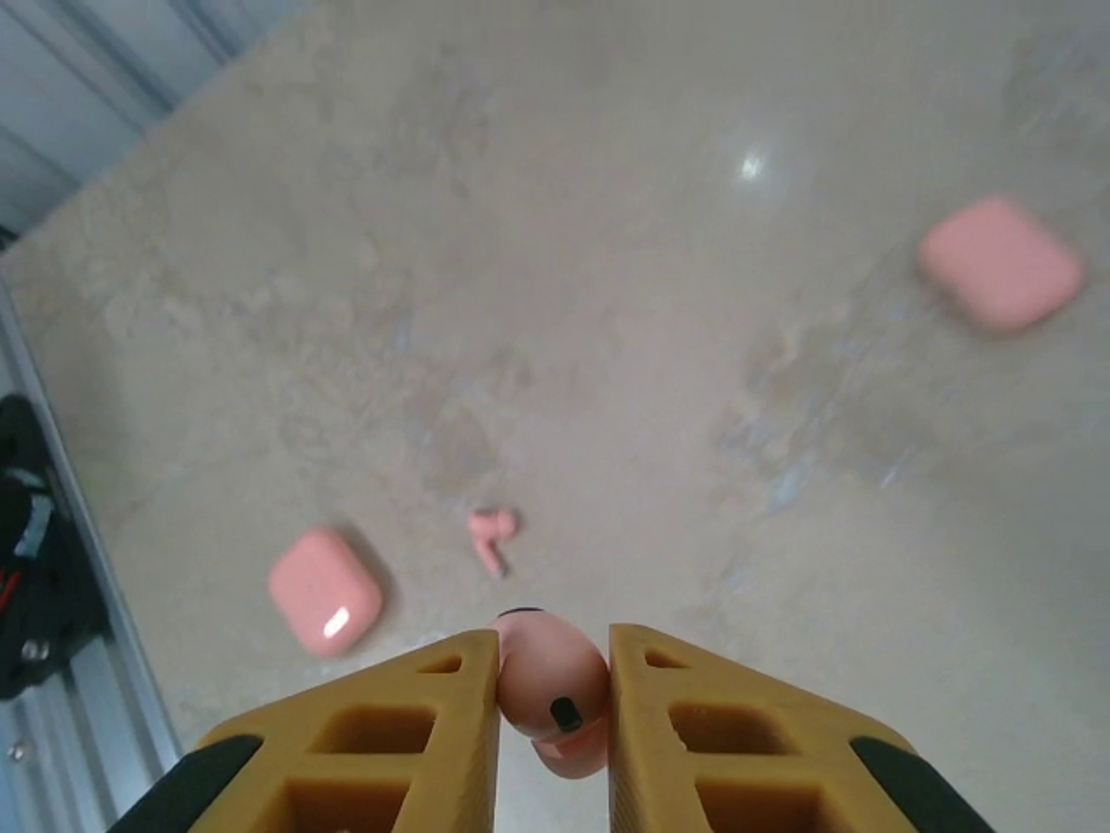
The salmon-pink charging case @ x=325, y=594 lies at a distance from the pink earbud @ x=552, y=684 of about 11 in.
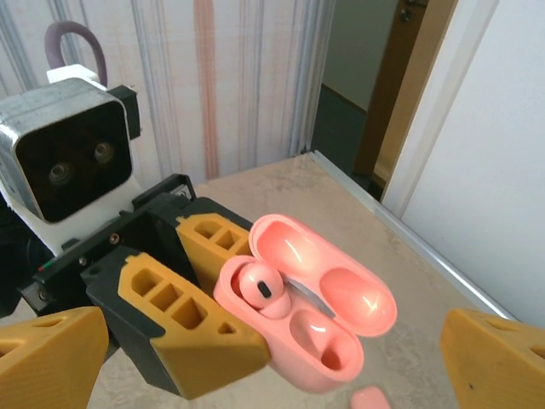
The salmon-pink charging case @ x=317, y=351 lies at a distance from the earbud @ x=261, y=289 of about 1 in.
